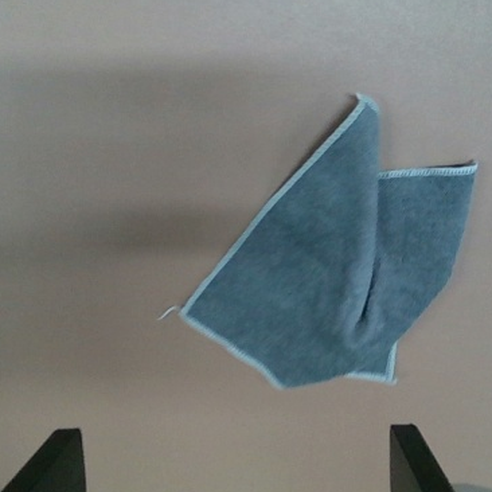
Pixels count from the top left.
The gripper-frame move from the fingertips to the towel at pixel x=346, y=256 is 7.1 cm to the right, 2.1 cm up and 25.4 cm forward.
